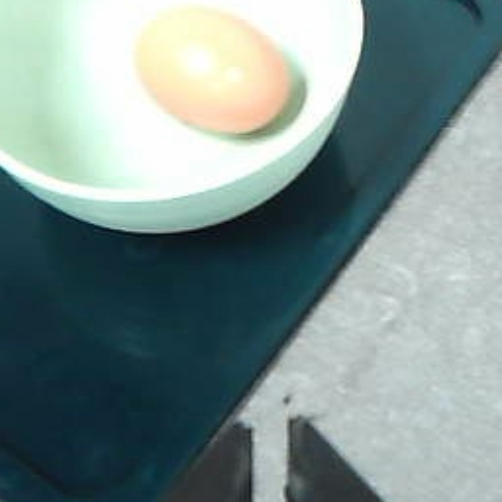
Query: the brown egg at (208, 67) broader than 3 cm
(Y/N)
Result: Y
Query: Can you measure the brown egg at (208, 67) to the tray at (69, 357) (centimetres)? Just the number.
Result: 10.6
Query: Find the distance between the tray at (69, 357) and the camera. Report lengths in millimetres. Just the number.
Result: 292
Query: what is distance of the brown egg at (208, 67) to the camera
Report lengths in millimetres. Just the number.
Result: 295
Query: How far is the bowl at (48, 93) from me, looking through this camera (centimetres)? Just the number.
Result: 32.1
